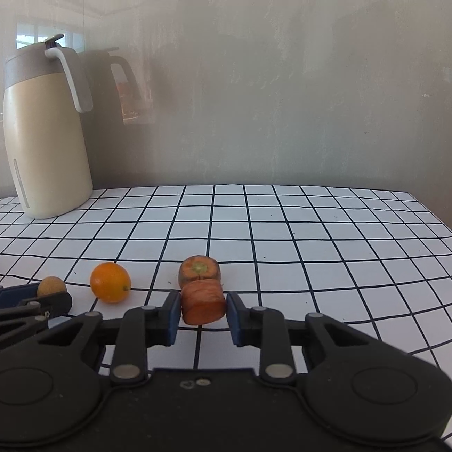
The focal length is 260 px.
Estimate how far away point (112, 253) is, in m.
0.27
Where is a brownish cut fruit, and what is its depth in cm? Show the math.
Position in the image: (197, 267)
Endpoints: (178, 273), (218, 266)
Apparent span = √((218 - 178)² + (273 - 266)²) = 41 px
Real span ≈ 3.3 cm
Depth = focal length · real span / apparent span = 260 · 3.3 / 41 = 20.9 cm
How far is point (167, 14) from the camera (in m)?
0.30
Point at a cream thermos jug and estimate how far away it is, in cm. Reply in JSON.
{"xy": [46, 85], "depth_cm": 26.5}
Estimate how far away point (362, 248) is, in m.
0.25
